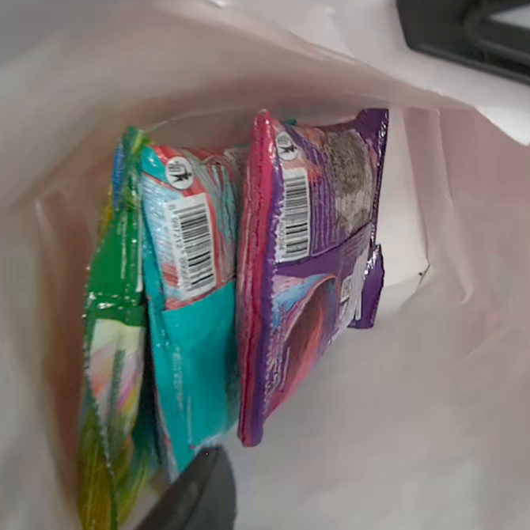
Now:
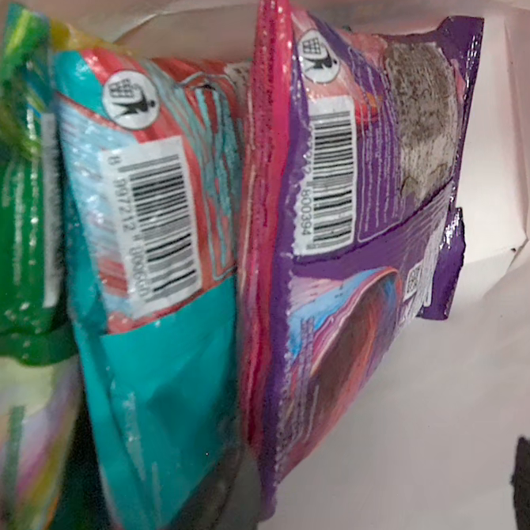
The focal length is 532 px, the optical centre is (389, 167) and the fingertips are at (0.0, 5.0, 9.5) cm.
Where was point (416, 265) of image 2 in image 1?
[348, 277]
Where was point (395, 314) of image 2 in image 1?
[336, 308]
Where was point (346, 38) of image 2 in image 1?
[300, 132]
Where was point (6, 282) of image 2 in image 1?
[117, 278]
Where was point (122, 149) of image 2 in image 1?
[175, 200]
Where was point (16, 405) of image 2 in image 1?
[120, 349]
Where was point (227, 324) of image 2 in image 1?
[231, 308]
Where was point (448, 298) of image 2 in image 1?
[373, 311]
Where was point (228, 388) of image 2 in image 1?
[233, 347]
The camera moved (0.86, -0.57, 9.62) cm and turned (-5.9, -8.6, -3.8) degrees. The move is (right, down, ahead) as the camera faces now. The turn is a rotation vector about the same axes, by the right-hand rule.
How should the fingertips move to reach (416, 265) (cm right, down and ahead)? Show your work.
In image 1: (348, 277)
Lens distortion: small, but non-square pixels can throw off triangulation
Depth by eye ≈ 16.6 cm
Right of the camera ≈ 0.8 cm
Down from the camera ≈ 2.9 cm
Offset = (right, down, depth) - fingertips = (0.8, 2.9, 16.6) - (0.0, 5.0, 9.5) = (0.8, -2.1, 7.1) cm
If I closed now, would that point be between the fingertips? no
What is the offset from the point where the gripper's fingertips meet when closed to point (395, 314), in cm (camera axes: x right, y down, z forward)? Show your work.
In image 1: (336, 308)
Lens distortion: small, but non-square pixels can throw off triangulation
Depth by eye ≈ 15.9 cm
Right of the camera ≈ 0.2 cm
Down from the camera ≈ 4.1 cm
Offset = (right, down, depth) - fingertips = (0.2, 4.1, 15.9) - (0.0, 5.0, 9.5) = (0.2, -0.9, 6.4) cm
If I closed now, would that point be between the fingertips? no
